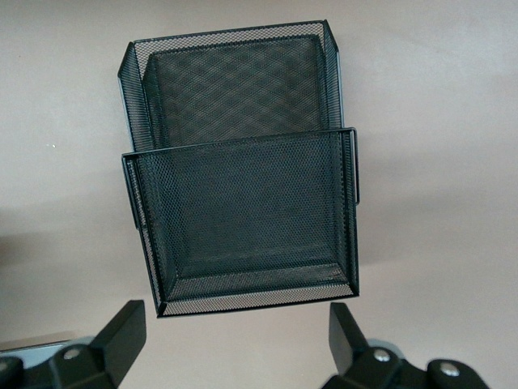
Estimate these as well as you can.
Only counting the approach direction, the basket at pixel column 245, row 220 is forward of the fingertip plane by 329 mm.
